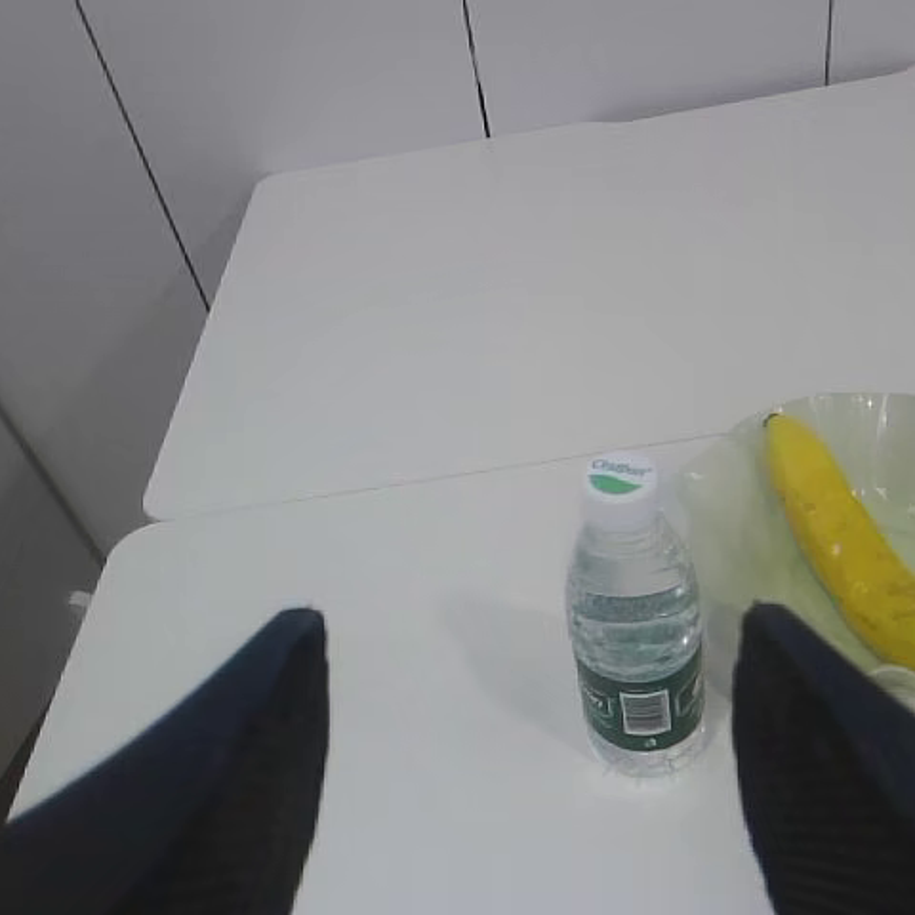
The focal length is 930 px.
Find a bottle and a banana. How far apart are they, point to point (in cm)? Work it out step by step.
Bottle: pixel (635, 637), depth ≈ 38.9 cm
Banana: pixel (854, 551), depth ≈ 49.6 cm
Difference across the image ≈ 13.1 cm
Depth difference = 49.6 - 38.9 = 10.7 cm
Straight-line distance = √(difference across the image² + depth difference²) = √(13.1² + 10.7²) = 16.9 cm
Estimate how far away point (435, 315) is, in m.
0.796
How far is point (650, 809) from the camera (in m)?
0.439
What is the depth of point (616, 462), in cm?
36.1
